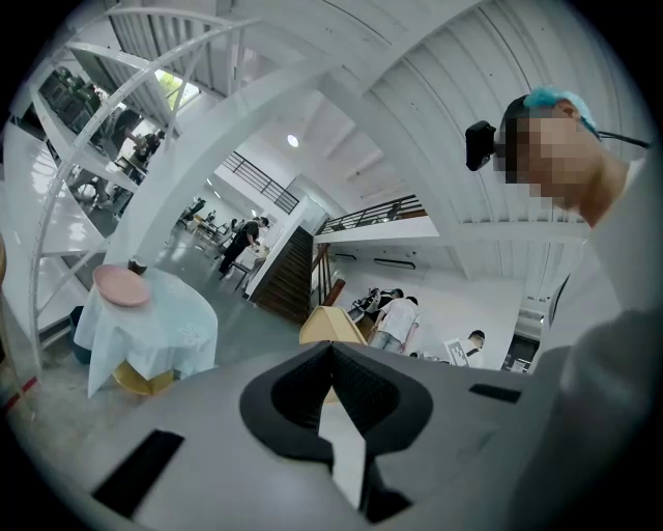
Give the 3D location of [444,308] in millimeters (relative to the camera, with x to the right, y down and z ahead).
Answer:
(2025, 768, 2372)

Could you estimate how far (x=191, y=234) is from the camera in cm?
354.6

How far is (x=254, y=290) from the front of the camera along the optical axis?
2.577 meters

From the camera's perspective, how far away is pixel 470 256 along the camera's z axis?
1.992 m

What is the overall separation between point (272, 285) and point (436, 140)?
3594 millimetres

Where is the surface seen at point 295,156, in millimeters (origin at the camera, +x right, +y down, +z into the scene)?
(-1384, -4339, 5415)

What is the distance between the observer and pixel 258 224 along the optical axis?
3187mm

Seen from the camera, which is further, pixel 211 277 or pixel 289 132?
pixel 289 132

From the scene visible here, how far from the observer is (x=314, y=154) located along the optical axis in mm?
5627

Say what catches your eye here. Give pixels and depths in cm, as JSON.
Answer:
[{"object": "container", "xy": [329, 328], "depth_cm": 24.0}]

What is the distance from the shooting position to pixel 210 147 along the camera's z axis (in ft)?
1.986

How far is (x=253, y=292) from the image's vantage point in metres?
2.573

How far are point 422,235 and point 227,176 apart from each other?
21.135 ft

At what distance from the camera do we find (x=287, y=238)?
2.777 meters

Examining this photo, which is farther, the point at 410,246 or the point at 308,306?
the point at 308,306

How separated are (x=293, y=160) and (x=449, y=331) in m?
7.092

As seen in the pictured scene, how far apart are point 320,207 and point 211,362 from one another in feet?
21.918

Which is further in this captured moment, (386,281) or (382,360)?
(386,281)
